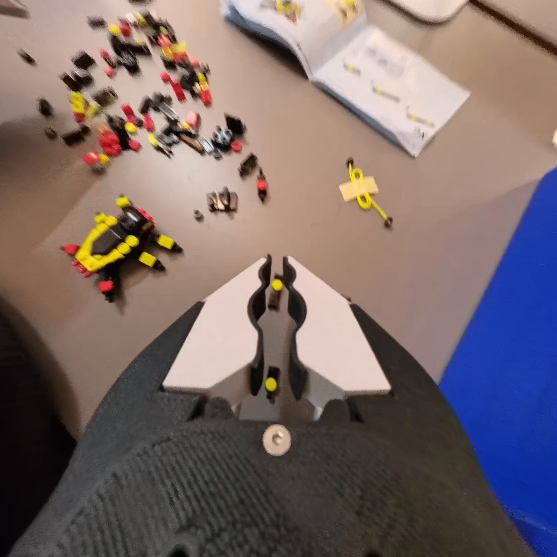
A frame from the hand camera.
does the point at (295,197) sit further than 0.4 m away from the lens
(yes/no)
no
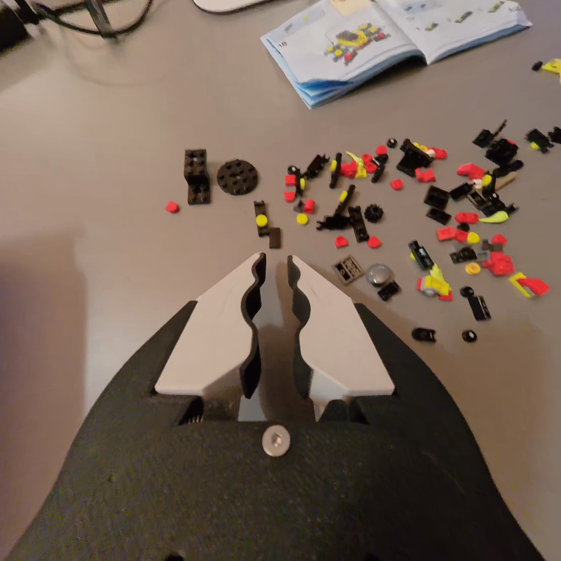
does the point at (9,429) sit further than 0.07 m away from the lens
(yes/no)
yes
